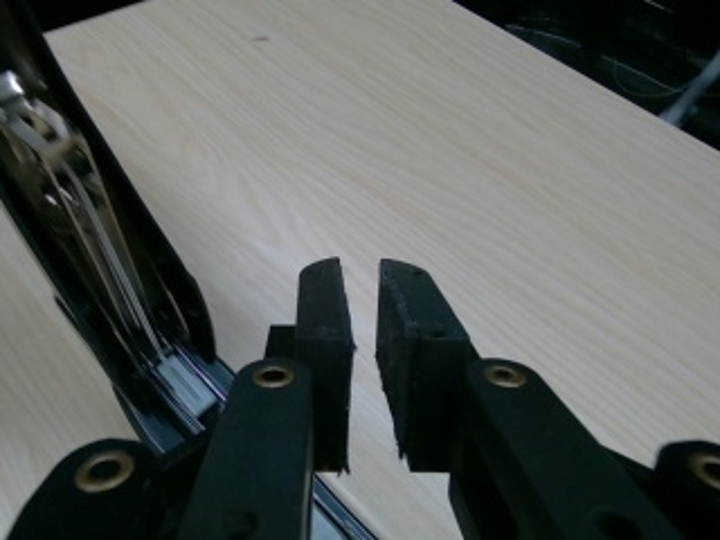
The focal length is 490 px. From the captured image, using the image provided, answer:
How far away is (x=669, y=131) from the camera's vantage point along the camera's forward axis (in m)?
0.454

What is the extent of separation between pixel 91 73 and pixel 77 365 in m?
0.252

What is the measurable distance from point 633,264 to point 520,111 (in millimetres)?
162

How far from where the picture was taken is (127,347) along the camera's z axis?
190 mm

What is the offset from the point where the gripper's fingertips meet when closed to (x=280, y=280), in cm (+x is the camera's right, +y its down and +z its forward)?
(-4.7, 0.0, 18.1)

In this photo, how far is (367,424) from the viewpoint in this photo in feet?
0.838

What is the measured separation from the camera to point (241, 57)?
0.413m

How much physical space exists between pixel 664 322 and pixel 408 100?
0.250 metres

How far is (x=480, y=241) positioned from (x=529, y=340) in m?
0.075

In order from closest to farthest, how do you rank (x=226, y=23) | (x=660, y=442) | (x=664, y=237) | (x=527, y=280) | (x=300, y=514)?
(x=300, y=514) < (x=660, y=442) < (x=527, y=280) < (x=664, y=237) < (x=226, y=23)

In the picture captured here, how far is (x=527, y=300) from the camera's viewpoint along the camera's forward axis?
31.9cm

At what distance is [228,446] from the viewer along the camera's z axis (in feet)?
0.185

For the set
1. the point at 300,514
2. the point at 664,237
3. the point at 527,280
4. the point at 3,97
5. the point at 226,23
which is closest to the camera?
the point at 300,514

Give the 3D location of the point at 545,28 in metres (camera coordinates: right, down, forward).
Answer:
(0.619, -0.813, 1.692)

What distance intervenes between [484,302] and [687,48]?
188.3 cm

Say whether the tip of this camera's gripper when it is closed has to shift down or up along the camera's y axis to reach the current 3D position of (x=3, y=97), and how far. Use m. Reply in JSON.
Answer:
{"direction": "up", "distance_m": 0.055}

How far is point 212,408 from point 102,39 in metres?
0.356

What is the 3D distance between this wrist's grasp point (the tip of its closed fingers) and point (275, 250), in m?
0.201

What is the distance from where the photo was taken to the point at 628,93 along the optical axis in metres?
1.592

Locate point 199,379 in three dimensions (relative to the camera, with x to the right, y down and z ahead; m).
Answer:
(-0.070, 0.047, 0.207)

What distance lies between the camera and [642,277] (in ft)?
1.144

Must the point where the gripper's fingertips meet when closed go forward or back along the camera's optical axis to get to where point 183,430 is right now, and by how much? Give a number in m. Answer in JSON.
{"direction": "forward", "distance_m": 0.086}

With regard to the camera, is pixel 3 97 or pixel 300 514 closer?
pixel 300 514

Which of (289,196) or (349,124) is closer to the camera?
(289,196)

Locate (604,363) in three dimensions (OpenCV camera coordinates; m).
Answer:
(0.144, 0.055, 0.303)

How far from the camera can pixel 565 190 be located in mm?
386

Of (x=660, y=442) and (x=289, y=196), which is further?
(x=289, y=196)
